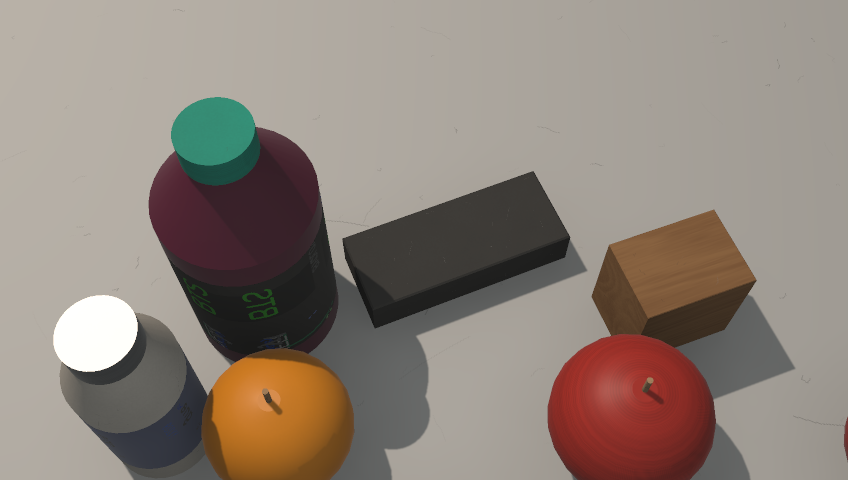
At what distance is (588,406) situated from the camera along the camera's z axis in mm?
386

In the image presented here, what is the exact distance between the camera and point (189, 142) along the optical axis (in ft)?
1.134

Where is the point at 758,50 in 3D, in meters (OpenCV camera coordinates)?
(0.189, -0.107, 0.549)

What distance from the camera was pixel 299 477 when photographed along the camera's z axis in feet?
1.272

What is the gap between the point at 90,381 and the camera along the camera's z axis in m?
0.351

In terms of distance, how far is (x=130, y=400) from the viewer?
0.362 meters

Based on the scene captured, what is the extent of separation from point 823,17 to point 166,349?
1.366 ft

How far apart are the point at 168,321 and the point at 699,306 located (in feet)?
0.811

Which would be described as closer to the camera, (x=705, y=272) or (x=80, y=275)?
(x=705, y=272)

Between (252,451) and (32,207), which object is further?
(32,207)

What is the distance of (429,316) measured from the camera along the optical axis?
46.9cm

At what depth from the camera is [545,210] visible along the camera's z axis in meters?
0.472

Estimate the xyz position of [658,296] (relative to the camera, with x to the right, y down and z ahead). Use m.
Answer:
(0.100, 0.024, 0.415)

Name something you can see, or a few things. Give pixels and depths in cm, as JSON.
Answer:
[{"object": "block", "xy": [673, 281], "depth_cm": 41.9}, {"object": "bottle", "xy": [131, 385], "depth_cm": 35.9}]

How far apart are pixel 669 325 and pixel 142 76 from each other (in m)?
0.316

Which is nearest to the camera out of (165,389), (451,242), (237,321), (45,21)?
(165,389)

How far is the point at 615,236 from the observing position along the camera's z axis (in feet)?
1.609
